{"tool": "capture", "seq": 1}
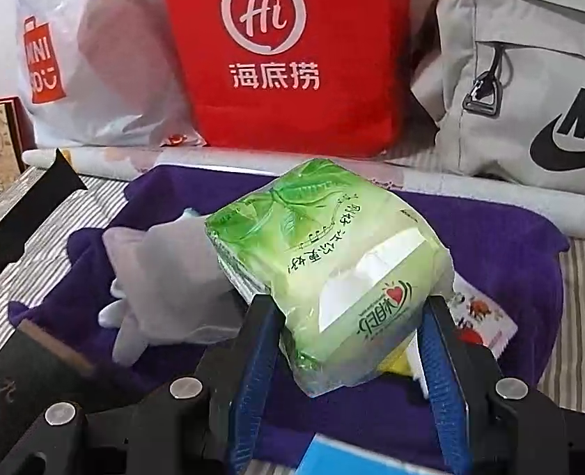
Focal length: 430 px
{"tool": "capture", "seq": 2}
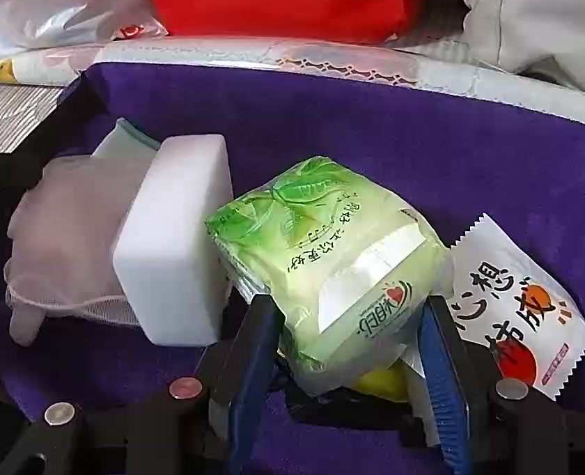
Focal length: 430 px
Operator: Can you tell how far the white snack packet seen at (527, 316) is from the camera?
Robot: Roughly 0.126 m.
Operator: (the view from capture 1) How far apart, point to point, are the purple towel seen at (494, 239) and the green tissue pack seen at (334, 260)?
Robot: Roughly 0.212 m.
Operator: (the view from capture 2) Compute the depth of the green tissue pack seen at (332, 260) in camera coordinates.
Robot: Roughly 0.117 m.
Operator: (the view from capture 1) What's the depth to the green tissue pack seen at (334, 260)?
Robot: Roughly 0.117 m.
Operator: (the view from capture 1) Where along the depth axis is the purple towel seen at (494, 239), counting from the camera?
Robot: Roughly 0.283 m.
